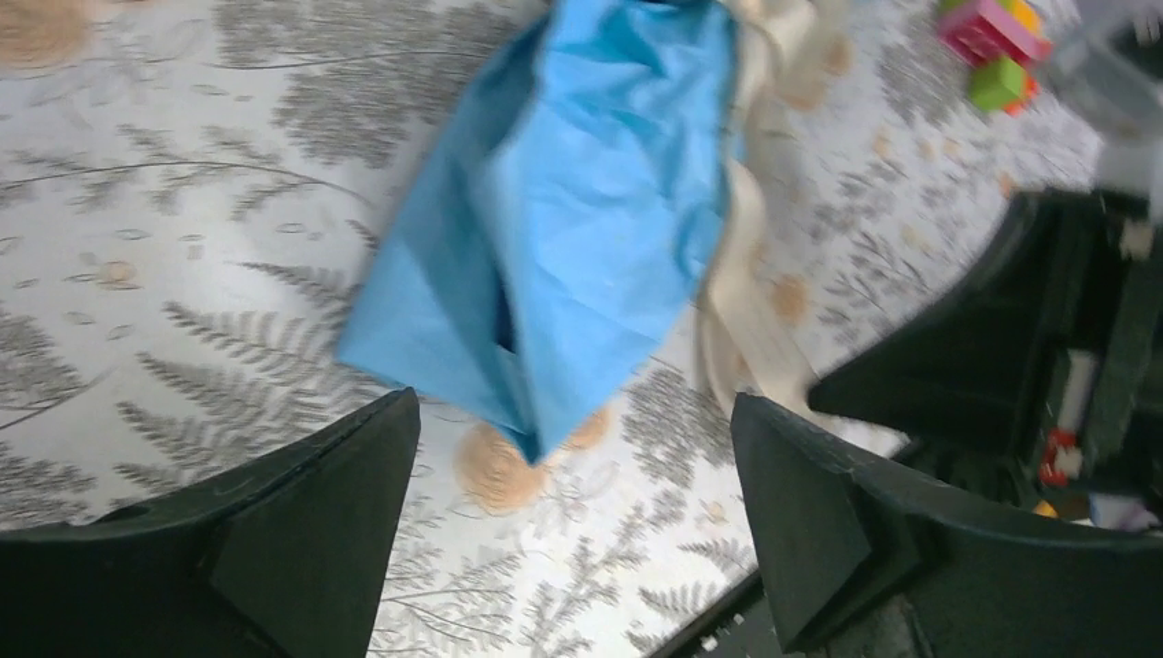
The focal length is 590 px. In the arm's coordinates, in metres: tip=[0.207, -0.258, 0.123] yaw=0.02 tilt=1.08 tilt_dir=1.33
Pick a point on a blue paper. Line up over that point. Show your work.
Blue paper: at (543, 259)
Spot straight below the gripper: (489, 414)
Gap right in the picture ≈ 0.012 m
Gap up in the picture ≈ 0.055 m
Picture right, in the arm's axes = (cos(yaw), sin(yaw)) = (cos(0.02), sin(0.02)) = (1.000, 0.020)
Picture up, in the arm's axes = (-sin(yaw), cos(yaw)) = (-0.020, 1.000)
Move = gap right * picture right + gap up * picture up = 0.012 * (1.000, 0.020) + 0.055 * (-0.020, 1.000) = (0.011, 0.055) m
Goal = tip + move = (0.207, -0.258) + (0.011, 0.055) = (0.218, -0.203) m
Length of the move = sqrt(0.011^2 + 0.055^2) = 0.056 m
Already lined up (within 0.02 m)? 0.056 >= 0.02, so no
